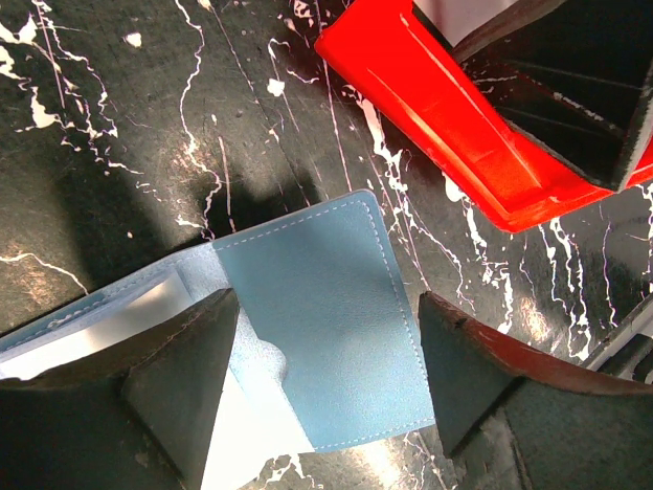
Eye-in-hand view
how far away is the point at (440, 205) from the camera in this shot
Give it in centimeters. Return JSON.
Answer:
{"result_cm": 20.0}
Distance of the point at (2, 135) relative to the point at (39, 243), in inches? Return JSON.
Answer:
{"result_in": 1.3}
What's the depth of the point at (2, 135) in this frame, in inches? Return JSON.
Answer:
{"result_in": 4.8}
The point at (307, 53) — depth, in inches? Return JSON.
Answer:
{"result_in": 6.1}
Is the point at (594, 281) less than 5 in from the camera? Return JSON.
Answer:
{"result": false}
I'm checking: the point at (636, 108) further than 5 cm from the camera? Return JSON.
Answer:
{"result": true}
